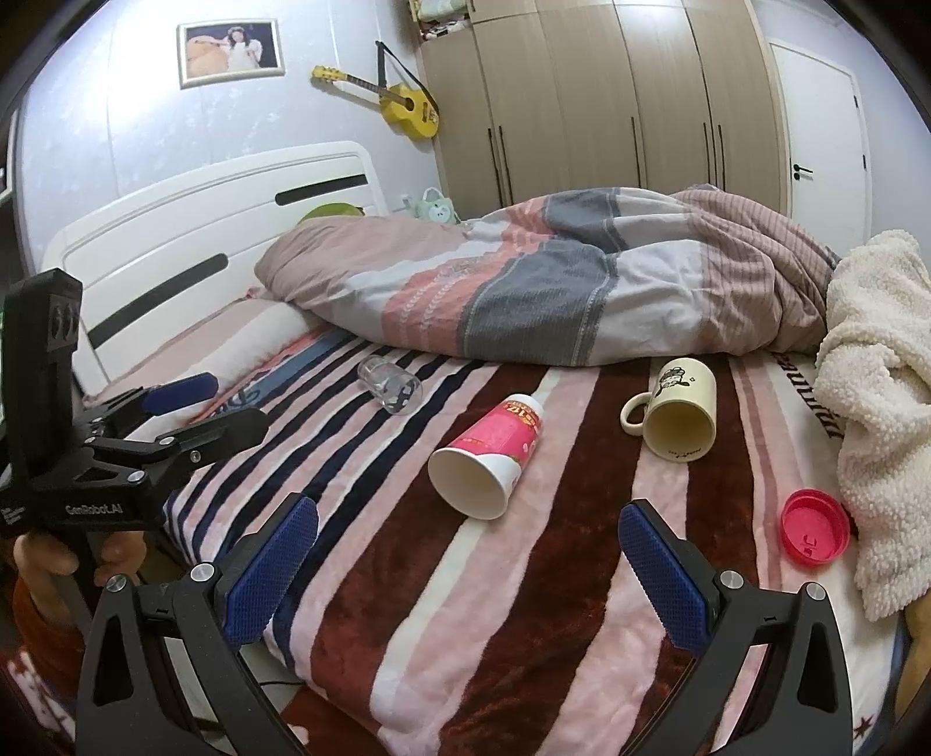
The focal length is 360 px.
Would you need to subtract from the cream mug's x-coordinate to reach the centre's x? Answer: yes
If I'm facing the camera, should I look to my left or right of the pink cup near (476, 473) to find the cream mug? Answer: left
